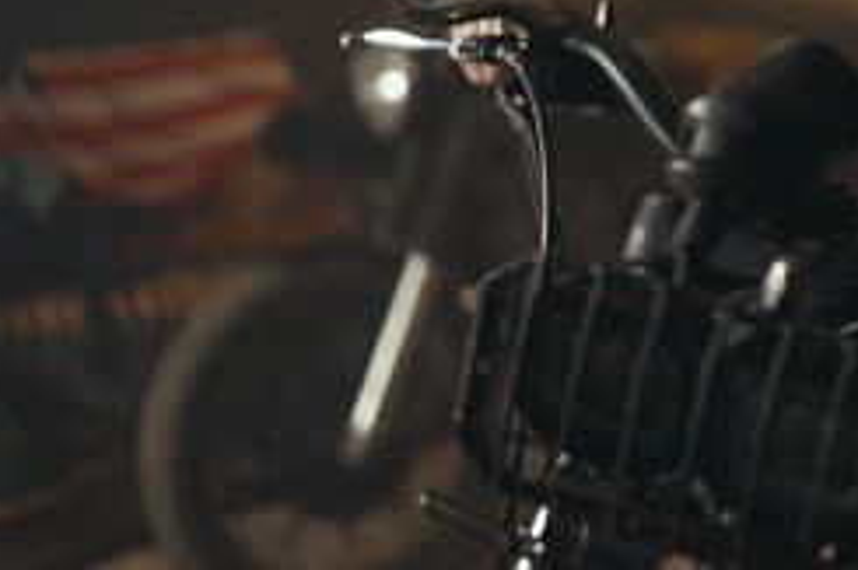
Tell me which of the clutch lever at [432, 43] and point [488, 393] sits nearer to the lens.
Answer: point [488, 393]
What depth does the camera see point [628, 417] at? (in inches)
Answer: 62.9
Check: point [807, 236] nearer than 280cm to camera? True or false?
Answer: True
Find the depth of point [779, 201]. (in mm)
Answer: 1647
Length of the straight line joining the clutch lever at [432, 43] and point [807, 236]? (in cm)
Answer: 46.1
